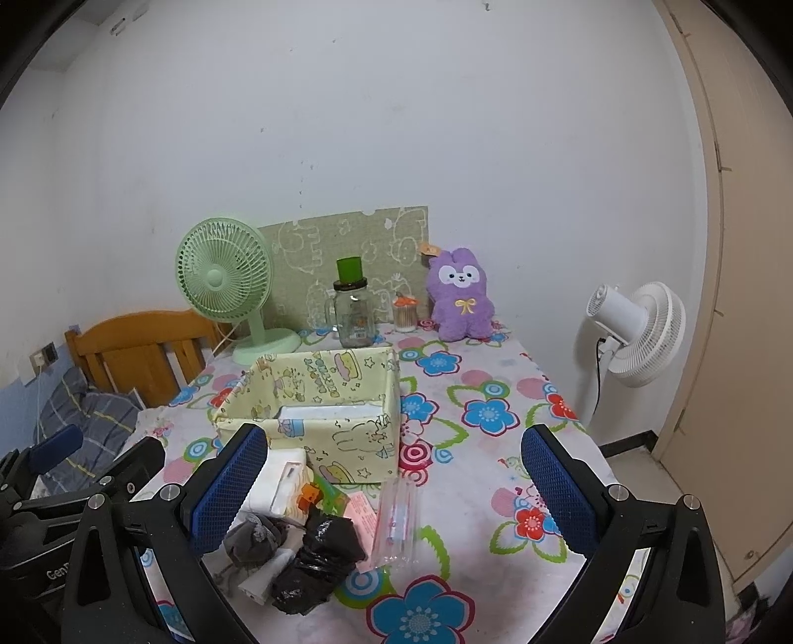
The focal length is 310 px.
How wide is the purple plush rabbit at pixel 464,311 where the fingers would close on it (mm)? about 117 mm
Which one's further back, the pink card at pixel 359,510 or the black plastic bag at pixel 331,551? the pink card
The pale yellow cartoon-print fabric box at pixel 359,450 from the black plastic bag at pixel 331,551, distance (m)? about 0.11 m
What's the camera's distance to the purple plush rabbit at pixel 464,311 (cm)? about 62 cm
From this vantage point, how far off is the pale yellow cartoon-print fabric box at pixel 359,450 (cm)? about 28 cm
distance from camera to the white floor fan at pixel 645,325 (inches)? about 22 in
